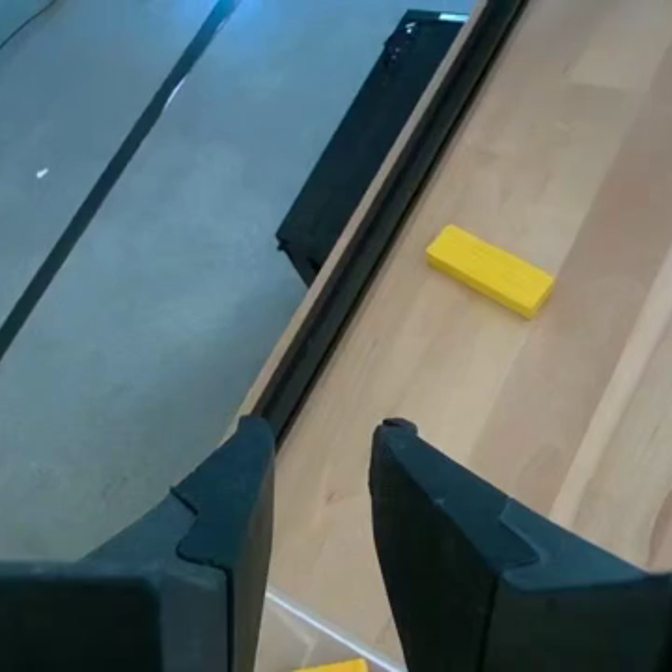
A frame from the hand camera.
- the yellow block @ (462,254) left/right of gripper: Right.
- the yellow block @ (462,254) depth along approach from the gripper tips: 0.264 meters.
